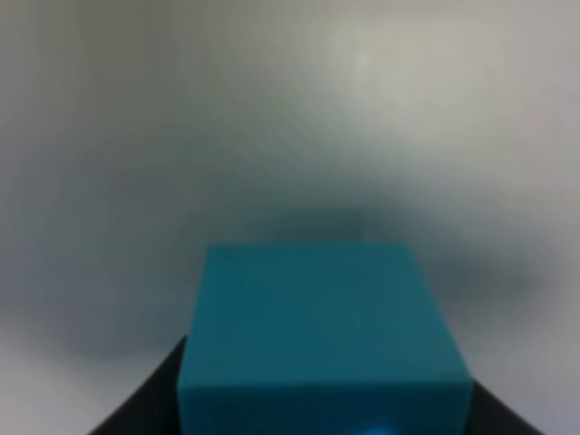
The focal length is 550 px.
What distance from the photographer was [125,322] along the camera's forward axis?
13.3 centimetres

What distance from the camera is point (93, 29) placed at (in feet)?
0.344

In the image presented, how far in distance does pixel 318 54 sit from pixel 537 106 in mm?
46

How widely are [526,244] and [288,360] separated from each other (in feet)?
0.244

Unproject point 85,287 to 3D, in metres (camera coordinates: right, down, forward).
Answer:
(-0.049, 0.016, 0.129)

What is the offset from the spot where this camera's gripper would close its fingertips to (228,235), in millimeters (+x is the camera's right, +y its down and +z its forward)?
(-19, -27, 2)

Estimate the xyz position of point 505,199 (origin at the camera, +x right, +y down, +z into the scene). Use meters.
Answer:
(0.046, -0.005, 0.121)

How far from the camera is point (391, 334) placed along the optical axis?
8.2 cm

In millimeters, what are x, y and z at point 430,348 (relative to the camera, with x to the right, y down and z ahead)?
(19, 18, 80)

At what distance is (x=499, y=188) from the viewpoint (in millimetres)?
120

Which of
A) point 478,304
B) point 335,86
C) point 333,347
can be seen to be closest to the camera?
point 333,347

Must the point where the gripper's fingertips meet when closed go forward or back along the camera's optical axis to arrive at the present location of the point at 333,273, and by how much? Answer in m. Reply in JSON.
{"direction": "back", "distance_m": 0.028}

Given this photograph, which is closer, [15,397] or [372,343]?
[372,343]

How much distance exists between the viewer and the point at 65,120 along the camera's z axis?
0.367 feet

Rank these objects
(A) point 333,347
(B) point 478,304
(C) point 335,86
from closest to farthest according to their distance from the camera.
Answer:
(A) point 333,347 < (C) point 335,86 < (B) point 478,304

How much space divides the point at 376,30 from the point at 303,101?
0.020 metres

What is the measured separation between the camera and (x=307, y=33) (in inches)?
4.17

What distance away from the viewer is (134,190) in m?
0.119

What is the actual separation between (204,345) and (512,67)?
0.080 metres

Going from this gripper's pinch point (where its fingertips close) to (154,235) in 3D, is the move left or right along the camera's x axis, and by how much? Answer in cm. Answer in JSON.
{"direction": "left", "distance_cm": 3.5}

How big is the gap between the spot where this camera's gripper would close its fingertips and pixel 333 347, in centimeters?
4.7

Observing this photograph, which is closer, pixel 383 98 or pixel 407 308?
pixel 407 308

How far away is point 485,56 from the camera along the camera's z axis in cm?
11.0

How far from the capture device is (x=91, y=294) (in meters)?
0.130

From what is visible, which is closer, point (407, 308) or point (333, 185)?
point (407, 308)

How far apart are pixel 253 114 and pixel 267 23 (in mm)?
18
